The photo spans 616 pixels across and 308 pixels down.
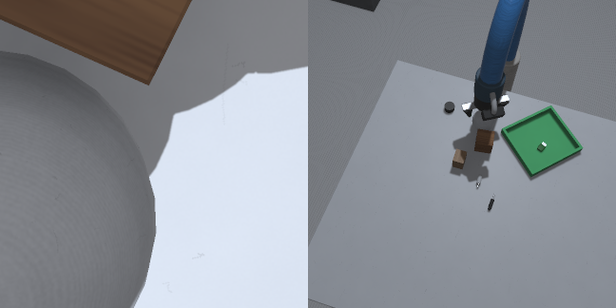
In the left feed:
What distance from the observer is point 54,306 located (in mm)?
123

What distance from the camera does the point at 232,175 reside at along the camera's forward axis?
0.621ft

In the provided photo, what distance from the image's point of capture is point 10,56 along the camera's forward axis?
13.9cm

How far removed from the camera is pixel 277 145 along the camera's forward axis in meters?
0.188
